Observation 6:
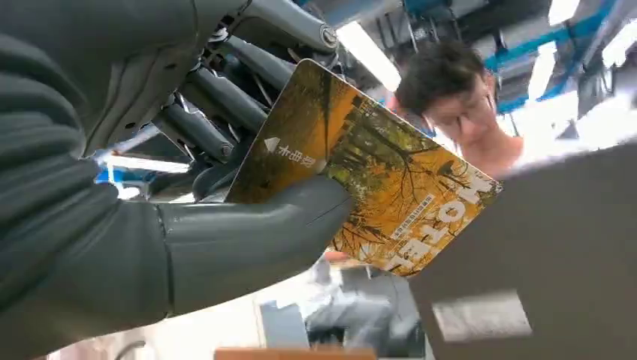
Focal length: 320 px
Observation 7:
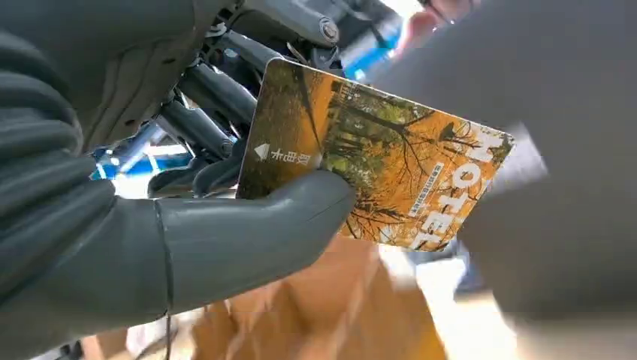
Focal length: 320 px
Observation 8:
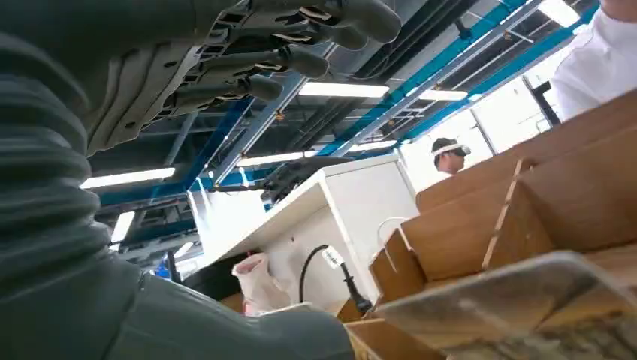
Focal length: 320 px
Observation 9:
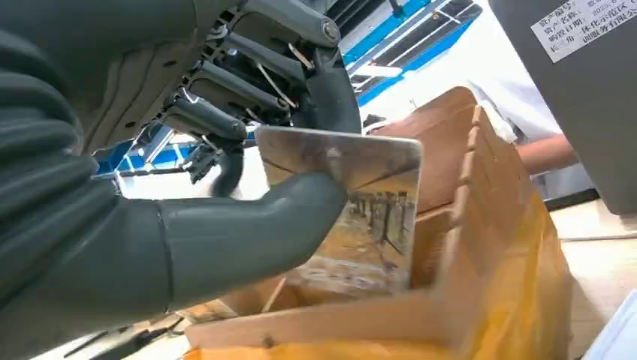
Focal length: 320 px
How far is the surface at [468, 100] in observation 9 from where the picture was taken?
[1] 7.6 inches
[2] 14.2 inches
1
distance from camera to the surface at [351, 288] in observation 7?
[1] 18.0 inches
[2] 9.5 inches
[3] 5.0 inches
2
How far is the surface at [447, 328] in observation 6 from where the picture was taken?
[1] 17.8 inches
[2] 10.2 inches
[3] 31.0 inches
2
